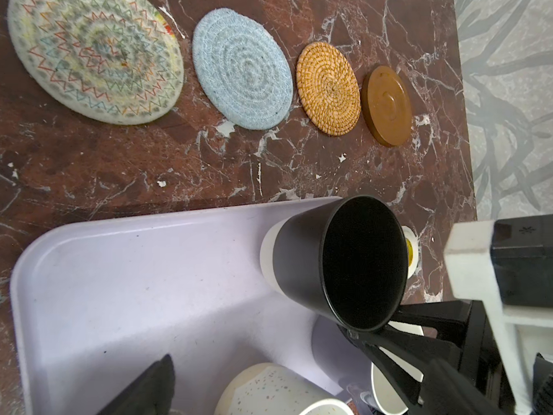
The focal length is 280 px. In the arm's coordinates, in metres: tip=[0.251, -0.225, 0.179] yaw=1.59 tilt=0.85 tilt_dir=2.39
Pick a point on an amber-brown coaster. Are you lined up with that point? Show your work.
Amber-brown coaster: pixel (385, 96)
Spot straight below the gripper: (164, 304)
Gap right in the image ≈ 0.286 m
Gap up in the image ≈ 0.245 m
Image right, in the arm's axes = (cos(yaw), sin(yaw)) = (cos(1.59), sin(1.59)) = (-0.019, 1.000)
Image up, in the arm's axes = (-sin(yaw), cos(yaw)) = (-1.000, -0.019)
Move = gap right * image right + gap up * image up = 0.286 * (-0.019, 1.000) + 0.245 * (-1.000, -0.019) = (-0.250, 0.281) m
Target = tip + move = (0.251, -0.225) + (-0.250, 0.281) = (0.001, 0.056) m
Length of the move = sqrt((-0.250)^2 + 0.281^2) = 0.376 m
Lined up (within 0.02 m)? 0.376 >= 0.02, so no
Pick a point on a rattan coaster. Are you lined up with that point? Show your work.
Rattan coaster: pixel (326, 79)
Spot straight below the gripper: (164, 304)
Gap right in the image ≈ 0.174 m
Gap up in the image ≈ 0.233 m
Image right, in the arm's axes = (cos(yaw), sin(yaw)) = (cos(1.59), sin(1.59)) = (-0.019, 1.000)
Image up, in the arm's axes = (-sin(yaw), cos(yaw)) = (-1.000, -0.019)
Move = gap right * image right + gap up * image up = 0.174 * (-0.019, 1.000) + 0.233 * (-1.000, -0.019) = (-0.236, 0.170) m
Target = tip + move = (0.251, -0.225) + (-0.236, 0.170) = (0.015, -0.055) m
Length of the move = sqrt((-0.236)^2 + 0.170^2) = 0.291 m
Lined up (within 0.02 m)? 0.291 >= 0.02, so no
